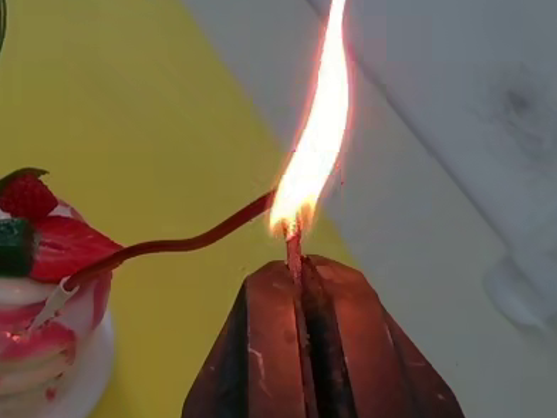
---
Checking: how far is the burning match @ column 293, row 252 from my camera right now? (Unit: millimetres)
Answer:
~98 mm.
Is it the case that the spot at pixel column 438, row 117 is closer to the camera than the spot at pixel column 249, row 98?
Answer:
No.
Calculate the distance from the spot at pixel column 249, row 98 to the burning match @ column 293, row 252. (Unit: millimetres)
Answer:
~437 mm.
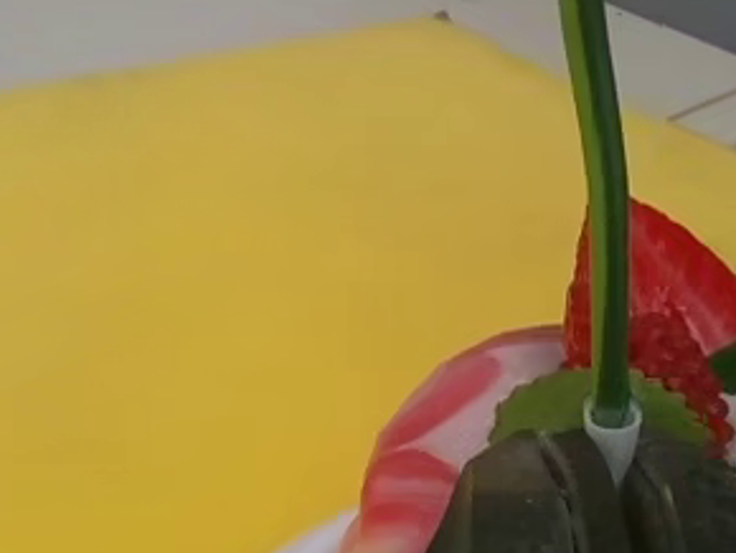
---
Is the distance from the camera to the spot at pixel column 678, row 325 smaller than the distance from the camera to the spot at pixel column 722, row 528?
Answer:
No.
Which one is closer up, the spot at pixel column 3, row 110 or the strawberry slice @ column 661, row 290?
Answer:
The strawberry slice @ column 661, row 290.
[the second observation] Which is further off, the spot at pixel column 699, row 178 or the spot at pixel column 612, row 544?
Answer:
The spot at pixel column 699, row 178.
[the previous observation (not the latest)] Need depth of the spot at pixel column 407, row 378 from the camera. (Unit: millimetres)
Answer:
~67 mm.
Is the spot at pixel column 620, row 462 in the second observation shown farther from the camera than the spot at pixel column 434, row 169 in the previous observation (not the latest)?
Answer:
No.
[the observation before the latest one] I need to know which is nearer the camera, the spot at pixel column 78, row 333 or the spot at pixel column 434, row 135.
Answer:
The spot at pixel column 78, row 333.
